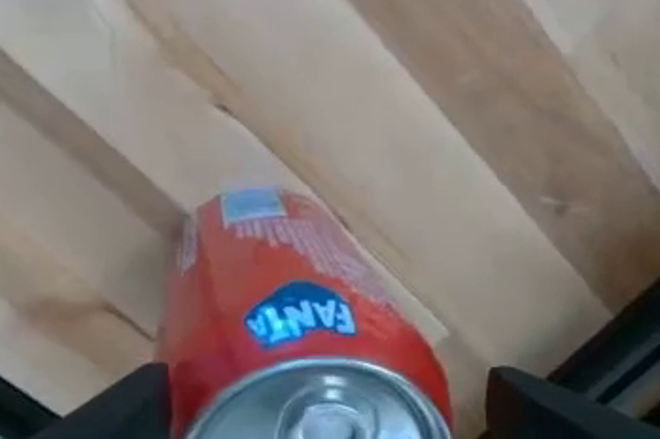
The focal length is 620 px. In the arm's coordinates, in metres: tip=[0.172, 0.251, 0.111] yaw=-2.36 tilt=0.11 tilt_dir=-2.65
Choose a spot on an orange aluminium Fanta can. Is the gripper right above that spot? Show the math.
Orange aluminium Fanta can: at (303, 398)
Where the gripper would land: (345, 389)
Gap right in the image ~ -0.008 m
Gap up in the image ~ -0.001 m
Image right, in the arm's axes = (cos(yaw), sin(yaw)) = (cos(-2.36), sin(-2.36)) = (-0.710, -0.704)
Image up, in the arm's axes = (-sin(yaw), cos(yaw)) = (0.704, -0.710)
Move = gap right * image right + gap up * image up = -0.008 * (-0.710, -0.704) + (-0.001) * (0.704, -0.710) = (0.005, 0.006) m
Goal = tip + move = (0.172, 0.251) + (0.005, 0.006) = (0.177, 0.257) m
Distance to move = sqrt(0.005**2 + 0.006**2) = 0.008 m
Lined up (within 0.02 m)? 0.008 < 0.02, so yes
